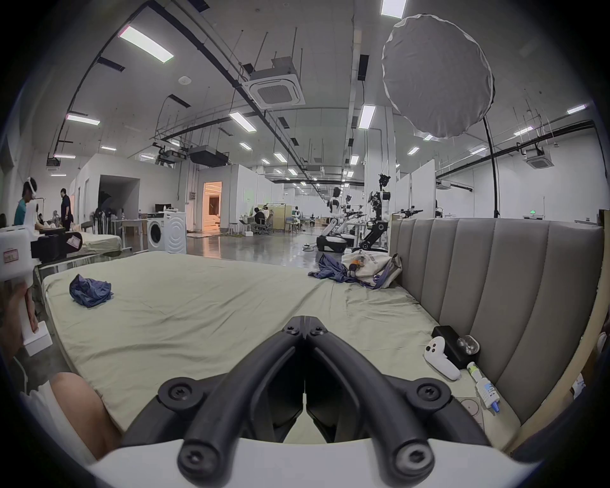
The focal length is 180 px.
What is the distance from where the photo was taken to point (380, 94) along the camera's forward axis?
4296mm

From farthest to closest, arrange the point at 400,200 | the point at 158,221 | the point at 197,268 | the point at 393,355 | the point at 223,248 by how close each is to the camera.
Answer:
the point at 223,248
the point at 400,200
the point at 158,221
the point at 197,268
the point at 393,355

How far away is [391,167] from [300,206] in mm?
3951

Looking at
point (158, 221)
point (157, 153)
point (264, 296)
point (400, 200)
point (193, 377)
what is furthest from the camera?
point (157, 153)

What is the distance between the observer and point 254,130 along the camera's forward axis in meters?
4.696

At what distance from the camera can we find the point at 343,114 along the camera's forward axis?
18.428ft

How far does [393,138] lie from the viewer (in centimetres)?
526.4

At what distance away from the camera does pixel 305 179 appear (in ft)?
25.080

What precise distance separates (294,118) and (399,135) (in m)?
4.348

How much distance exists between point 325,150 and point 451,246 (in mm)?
8343

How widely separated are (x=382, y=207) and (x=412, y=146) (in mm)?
6213

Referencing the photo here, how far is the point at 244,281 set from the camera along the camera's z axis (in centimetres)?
84.5

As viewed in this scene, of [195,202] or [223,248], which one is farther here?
[195,202]

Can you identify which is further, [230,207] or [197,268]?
[230,207]

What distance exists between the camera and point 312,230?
23.917ft

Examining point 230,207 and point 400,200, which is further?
point 230,207

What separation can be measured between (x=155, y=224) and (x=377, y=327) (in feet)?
11.858

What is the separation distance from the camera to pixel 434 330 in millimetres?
402

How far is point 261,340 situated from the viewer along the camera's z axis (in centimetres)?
42.0

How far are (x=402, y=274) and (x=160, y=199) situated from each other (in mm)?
8304

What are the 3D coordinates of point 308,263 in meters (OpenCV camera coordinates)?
(0.073, 0.353, 3.262)

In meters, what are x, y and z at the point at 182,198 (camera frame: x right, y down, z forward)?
(-5.323, -1.985, 6.548)

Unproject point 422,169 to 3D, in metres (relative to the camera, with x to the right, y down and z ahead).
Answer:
(1.932, -1.237, 2.406)
